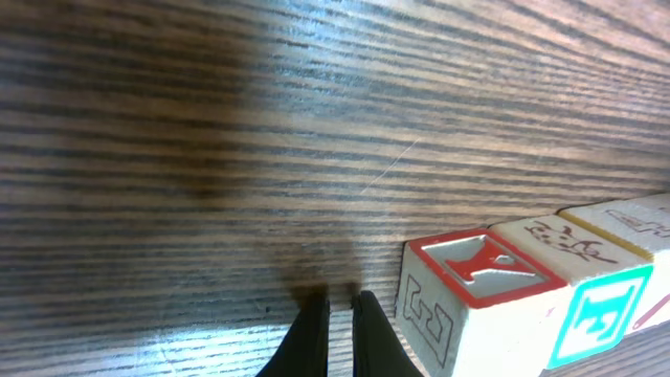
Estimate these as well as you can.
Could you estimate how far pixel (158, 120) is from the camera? 6.6 centimeters
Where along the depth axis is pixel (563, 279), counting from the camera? 8.3 centimeters
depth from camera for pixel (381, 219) 9.2 centimeters
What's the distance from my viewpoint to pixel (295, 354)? 6.2 centimeters
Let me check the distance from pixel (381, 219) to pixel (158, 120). 5.8 centimeters
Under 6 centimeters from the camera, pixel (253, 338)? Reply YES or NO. NO
